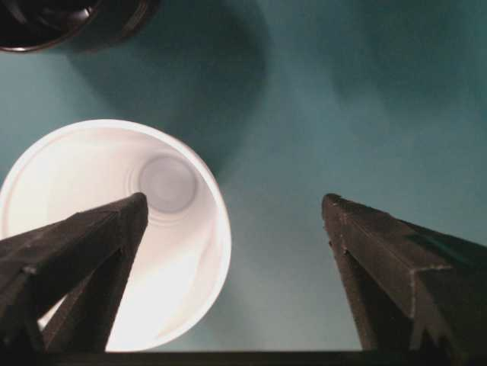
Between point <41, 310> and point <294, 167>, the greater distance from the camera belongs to point <294, 167>.
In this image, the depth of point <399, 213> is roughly 22.2 centimeters.
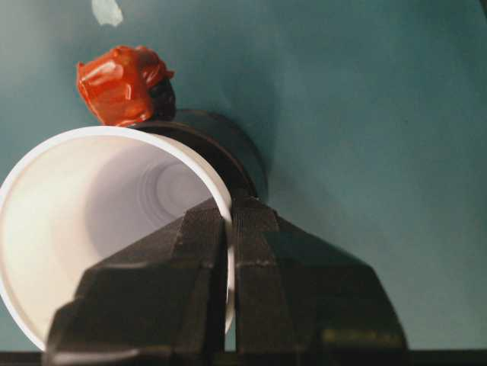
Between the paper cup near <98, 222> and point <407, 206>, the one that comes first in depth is the paper cup near <98, 222>.
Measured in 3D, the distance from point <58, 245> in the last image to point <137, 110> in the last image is 5.1 centimeters.
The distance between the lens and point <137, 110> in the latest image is 15.8 centimeters.
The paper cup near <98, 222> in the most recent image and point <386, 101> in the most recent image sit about 13.7 centimeters from each other.
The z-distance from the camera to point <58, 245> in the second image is 14.5 centimeters.
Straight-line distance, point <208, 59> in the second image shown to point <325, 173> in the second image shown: 7.7 centimeters.
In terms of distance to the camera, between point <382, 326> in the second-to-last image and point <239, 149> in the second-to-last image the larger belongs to point <239, 149> in the second-to-last image.
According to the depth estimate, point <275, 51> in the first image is 20.8 centimeters from the camera.
